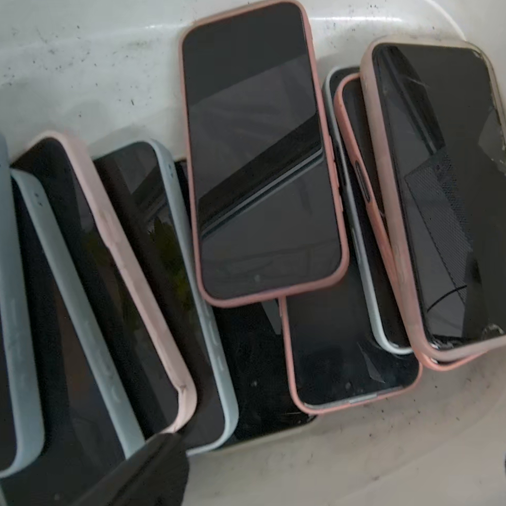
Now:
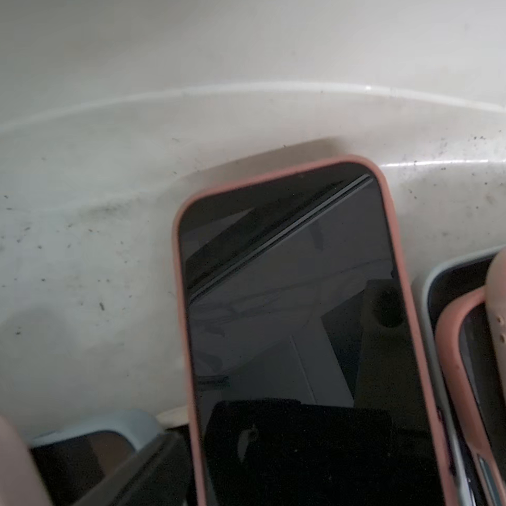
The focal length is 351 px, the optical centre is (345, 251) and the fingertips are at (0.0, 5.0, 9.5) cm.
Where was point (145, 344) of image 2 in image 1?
[158, 127]
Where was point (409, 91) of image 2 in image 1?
out of view
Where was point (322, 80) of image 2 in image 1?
out of view
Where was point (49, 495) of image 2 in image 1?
[103, 185]
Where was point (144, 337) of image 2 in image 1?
[158, 123]
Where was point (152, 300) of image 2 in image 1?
[163, 100]
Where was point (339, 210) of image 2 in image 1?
[277, 32]
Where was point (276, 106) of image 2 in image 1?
out of view
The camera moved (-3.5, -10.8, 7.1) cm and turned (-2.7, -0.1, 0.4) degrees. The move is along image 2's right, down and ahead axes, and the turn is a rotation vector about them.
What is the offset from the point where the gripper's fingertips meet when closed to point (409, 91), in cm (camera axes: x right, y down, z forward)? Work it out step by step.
Same point in image 1: out of view, so can't triangulate
Depth ≈ 10.8 cm
Right of the camera ≈ 2.0 cm
Down from the camera ≈ -4.6 cm
Offset = (right, down, depth) - fingertips = (2.0, -4.6, 10.8) - (0.0, 5.0, 9.5) = (2.0, -9.6, 1.3) cm
Would the fingertips close on that exact spot? no
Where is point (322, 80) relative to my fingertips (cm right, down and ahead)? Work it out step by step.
Same point in image 1: out of view, so can't triangulate
Depth ≈ 9.9 cm
Right of the camera ≈ -0.7 cm
Down from the camera ≈ -4.6 cm
Offset = (right, down, depth) - fingertips = (-0.7, -4.6, 9.9) - (0.0, 5.0, 9.5) = (-0.7, -9.6, 0.4) cm
Would the fingertips close on that exact spot? no
